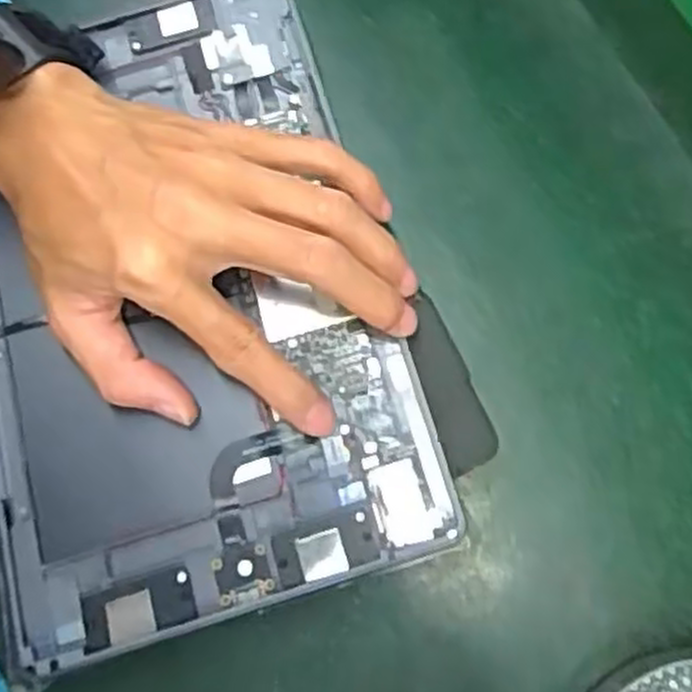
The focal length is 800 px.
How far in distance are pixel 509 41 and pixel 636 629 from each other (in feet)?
0.834

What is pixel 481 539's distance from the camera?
13.15 inches

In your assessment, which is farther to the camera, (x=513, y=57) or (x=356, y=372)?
(x=513, y=57)

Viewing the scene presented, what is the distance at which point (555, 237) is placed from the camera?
0.351m

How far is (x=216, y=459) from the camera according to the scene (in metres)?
0.324

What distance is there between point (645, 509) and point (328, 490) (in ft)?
0.415

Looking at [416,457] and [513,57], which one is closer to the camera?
[416,457]

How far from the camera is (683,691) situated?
12.56 inches

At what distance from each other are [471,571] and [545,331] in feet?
0.328

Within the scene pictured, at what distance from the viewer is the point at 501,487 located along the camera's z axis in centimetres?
33.7

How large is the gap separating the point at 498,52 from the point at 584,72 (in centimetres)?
4.1

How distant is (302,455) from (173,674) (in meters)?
0.096

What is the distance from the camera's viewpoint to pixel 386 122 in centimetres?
36.3

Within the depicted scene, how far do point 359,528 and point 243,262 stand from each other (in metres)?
0.109

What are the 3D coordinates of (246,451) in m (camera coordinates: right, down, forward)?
(-0.038, 0.038, 0.323)

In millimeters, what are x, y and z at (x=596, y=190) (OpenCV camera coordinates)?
(112, -71, 351)

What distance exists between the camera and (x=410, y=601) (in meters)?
0.333

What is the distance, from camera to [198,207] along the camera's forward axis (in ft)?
0.889

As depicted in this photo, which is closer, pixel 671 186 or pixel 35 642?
pixel 35 642

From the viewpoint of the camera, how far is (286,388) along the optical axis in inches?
12.15

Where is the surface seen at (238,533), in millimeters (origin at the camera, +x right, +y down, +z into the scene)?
(-40, 67, 318)
